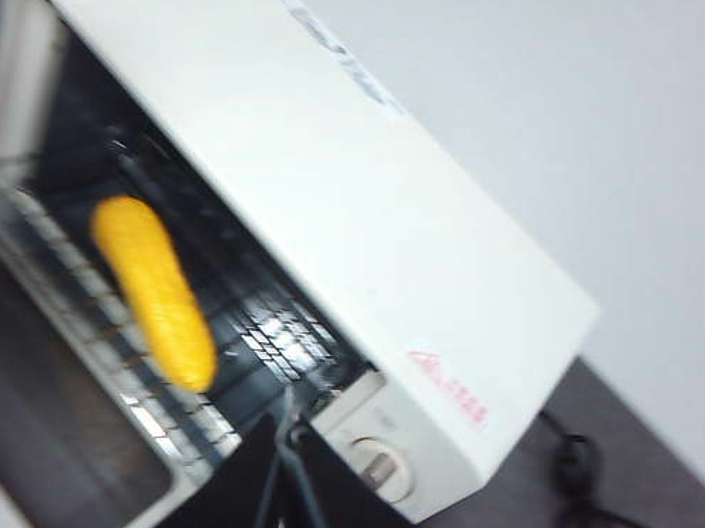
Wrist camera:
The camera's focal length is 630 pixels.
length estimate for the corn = 13.1 centimetres
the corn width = 3.7 centimetres
